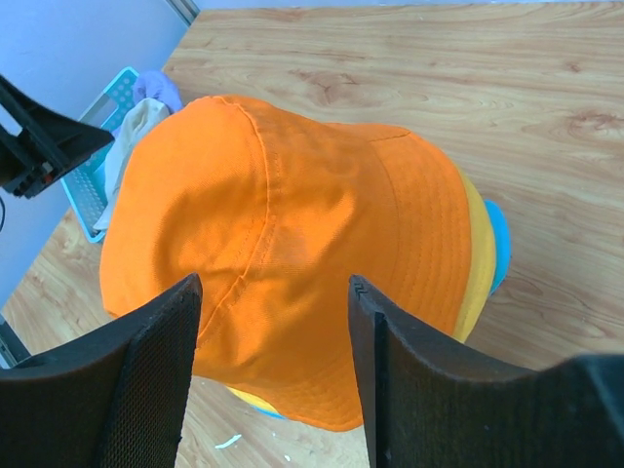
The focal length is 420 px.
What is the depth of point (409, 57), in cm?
53.6
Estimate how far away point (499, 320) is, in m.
0.362
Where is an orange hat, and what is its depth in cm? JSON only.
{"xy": [277, 202], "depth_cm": 19.9}
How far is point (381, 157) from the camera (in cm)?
24.0
